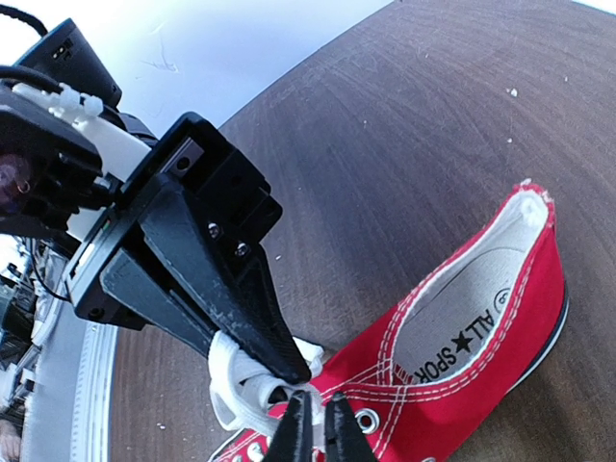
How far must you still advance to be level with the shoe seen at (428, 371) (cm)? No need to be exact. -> 4 cm more.
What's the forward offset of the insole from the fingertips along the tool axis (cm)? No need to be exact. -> About 5 cm along the axis.
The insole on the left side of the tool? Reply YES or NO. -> NO.
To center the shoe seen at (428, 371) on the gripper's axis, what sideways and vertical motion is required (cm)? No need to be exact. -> Move the gripper 5 cm to the right and 3 cm down.
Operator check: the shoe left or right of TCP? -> right
